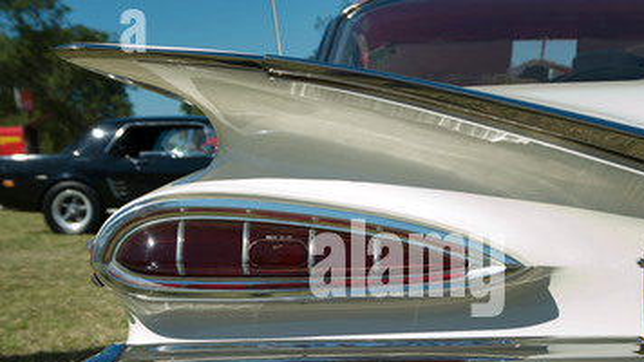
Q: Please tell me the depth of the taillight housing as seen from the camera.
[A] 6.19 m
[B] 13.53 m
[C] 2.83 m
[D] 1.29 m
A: [D] 1.29 m
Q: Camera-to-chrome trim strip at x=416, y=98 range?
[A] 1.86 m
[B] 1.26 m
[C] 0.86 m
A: [B] 1.26 m
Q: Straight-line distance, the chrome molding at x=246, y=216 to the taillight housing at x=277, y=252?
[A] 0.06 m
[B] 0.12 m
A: [A] 0.06 m
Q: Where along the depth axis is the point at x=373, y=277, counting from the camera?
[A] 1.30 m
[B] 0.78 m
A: [A] 1.30 m
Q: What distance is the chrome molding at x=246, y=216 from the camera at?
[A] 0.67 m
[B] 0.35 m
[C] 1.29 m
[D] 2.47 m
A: [C] 1.29 m
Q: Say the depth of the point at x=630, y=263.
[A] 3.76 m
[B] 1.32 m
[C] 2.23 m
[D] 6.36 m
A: [B] 1.32 m
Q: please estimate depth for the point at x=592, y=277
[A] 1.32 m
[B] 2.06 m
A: [A] 1.32 m
